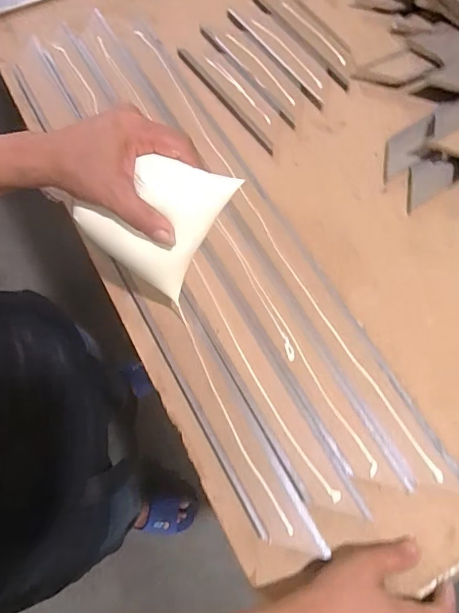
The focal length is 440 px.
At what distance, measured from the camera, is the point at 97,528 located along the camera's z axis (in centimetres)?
51.7

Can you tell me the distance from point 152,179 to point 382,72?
38.3cm

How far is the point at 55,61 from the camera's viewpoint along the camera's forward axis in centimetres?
55.8

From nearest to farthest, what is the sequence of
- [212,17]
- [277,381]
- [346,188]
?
[277,381] < [346,188] < [212,17]

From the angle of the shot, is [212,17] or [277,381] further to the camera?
[212,17]

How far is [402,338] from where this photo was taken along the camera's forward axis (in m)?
0.443

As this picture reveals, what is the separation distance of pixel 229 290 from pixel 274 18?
0.394 metres

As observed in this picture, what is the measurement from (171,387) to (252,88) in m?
0.368

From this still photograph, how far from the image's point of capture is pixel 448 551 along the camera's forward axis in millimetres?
384

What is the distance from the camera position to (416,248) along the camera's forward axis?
0.482 meters

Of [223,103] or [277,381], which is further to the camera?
[223,103]

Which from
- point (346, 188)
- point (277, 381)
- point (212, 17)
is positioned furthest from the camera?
point (212, 17)

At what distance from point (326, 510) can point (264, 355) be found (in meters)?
0.148

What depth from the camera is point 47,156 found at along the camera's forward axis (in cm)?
32.9

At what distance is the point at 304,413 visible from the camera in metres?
0.419

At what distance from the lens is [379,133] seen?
0.533 m

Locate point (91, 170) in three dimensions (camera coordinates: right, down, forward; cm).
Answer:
(-10.1, -10.0, 33.1)

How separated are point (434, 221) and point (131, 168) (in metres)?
0.342

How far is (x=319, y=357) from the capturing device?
43.7cm

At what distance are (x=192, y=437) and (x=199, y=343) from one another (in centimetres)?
9.0

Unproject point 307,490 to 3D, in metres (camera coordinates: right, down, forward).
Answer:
(0.071, 0.164, 0.394)

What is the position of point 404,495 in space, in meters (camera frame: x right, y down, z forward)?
(0.156, 0.167, 0.389)
